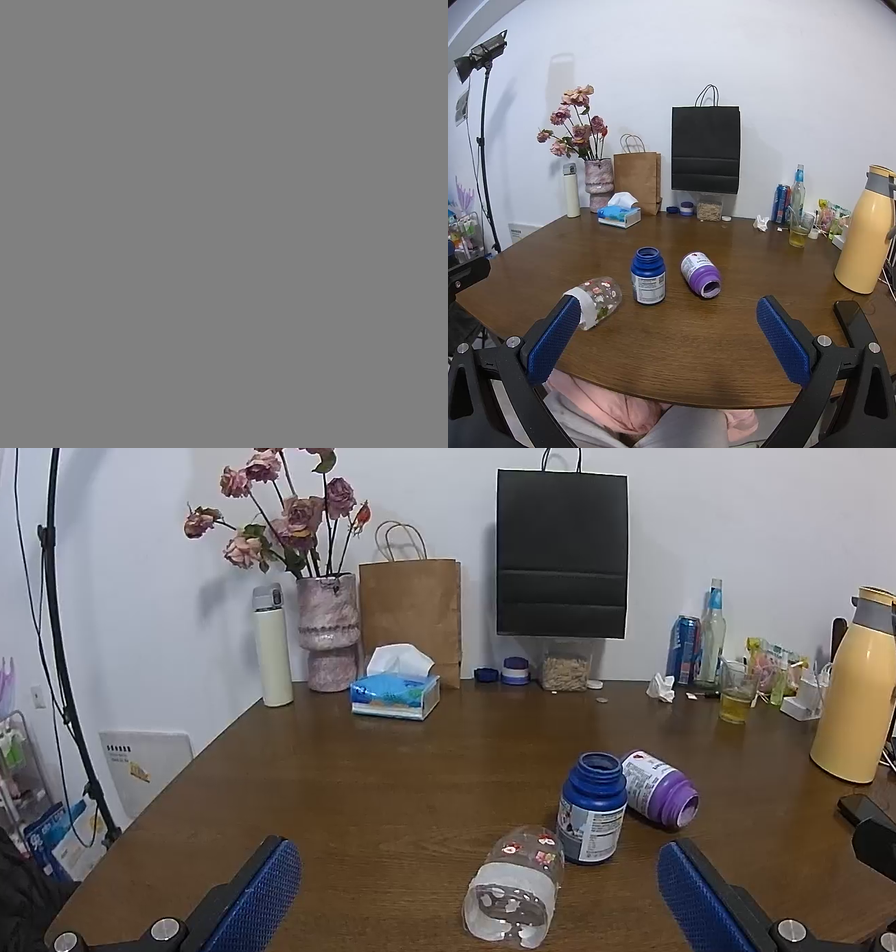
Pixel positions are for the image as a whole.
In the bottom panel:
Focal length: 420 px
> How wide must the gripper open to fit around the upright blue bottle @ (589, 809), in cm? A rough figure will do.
Probably around 6 cm.
